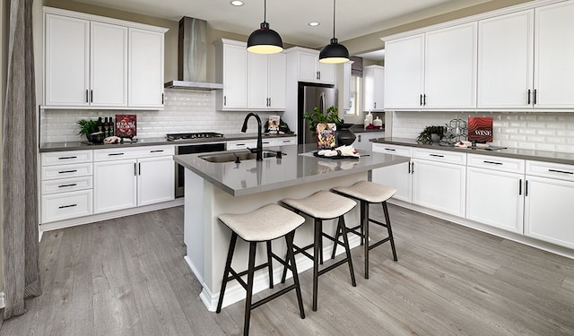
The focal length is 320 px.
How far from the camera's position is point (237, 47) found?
16.8 feet

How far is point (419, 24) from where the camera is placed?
4.69 m

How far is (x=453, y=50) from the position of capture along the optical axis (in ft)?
13.1

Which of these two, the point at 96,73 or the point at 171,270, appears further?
the point at 96,73

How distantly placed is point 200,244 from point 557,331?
7.77ft

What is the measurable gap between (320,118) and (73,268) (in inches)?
97.7

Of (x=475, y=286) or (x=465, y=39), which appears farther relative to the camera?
(x=465, y=39)

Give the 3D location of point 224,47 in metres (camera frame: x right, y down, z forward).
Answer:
(-0.96, -1.85, 5.00)

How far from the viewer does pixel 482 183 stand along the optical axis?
357cm

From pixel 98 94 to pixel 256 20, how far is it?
7.91 feet

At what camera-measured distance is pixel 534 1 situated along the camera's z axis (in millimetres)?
3318

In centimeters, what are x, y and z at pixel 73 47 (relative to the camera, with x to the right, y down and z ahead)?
(-246, -140, 376)

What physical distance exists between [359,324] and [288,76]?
4564 millimetres

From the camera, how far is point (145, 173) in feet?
13.6

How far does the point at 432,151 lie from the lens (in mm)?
4059

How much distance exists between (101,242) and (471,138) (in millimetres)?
4376

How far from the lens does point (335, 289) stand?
2408 mm

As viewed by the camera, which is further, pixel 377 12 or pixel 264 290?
pixel 377 12

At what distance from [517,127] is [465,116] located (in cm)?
62

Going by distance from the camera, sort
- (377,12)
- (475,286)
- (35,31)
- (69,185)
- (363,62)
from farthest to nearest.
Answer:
(363,62)
(377,12)
(69,185)
(35,31)
(475,286)

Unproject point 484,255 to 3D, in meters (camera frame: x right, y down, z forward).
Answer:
(1.84, 0.82, 3.02)

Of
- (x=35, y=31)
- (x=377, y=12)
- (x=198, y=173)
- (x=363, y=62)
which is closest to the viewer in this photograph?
(x=198, y=173)

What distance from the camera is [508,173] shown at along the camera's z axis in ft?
11.0
